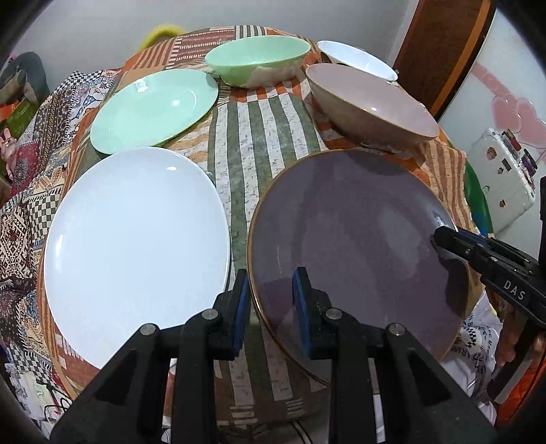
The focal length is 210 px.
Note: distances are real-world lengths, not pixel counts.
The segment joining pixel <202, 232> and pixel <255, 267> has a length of 0.051 meters.
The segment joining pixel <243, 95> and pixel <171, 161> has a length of 0.132 meters.
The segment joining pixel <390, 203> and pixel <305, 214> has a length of 0.081 meters.
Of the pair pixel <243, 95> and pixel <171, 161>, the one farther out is pixel <243, 95>.
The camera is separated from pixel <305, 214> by 0.147 meters.
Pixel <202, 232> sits 0.145 meters from the camera.
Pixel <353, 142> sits 0.191 meters from the camera.
